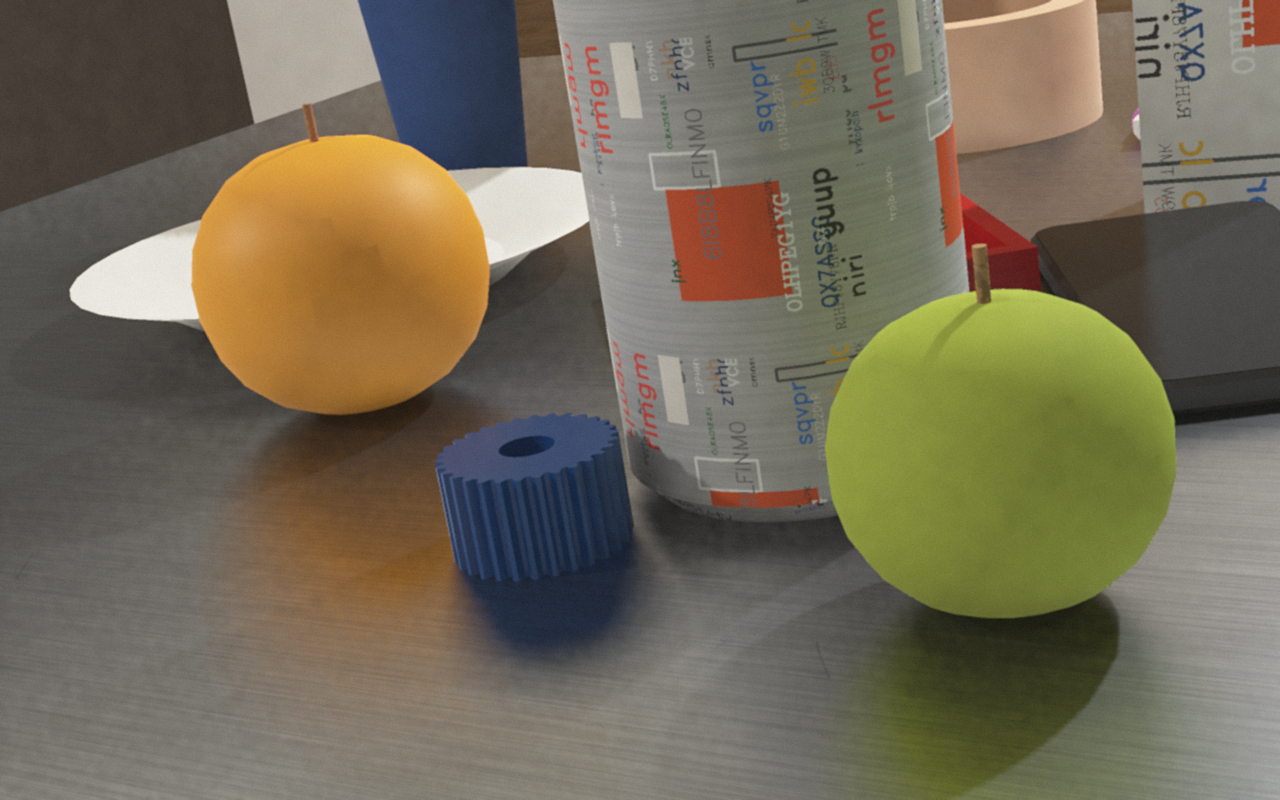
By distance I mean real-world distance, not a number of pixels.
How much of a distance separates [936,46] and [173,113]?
3.648 meters

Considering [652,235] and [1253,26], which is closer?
[652,235]

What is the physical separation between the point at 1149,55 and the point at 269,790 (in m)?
0.356

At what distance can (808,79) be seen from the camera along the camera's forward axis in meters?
0.335

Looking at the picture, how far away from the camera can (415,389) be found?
0.473m

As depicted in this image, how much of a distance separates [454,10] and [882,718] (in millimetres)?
471

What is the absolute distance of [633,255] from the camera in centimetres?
36.0

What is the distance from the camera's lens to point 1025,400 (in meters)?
0.286

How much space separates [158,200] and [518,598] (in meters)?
0.552

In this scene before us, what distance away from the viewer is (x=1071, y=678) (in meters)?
0.292

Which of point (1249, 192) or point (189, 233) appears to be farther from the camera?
point (189, 233)

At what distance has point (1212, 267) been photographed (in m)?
0.466

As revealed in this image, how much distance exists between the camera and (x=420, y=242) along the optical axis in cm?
45.2

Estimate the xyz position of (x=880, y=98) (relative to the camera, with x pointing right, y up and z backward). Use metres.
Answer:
(0.047, 0.059, -0.342)

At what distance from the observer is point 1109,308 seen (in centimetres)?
44.7

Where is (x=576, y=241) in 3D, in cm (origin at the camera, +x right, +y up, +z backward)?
(-2.3, 5.8, -63.8)

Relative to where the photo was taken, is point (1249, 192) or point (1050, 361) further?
point (1249, 192)
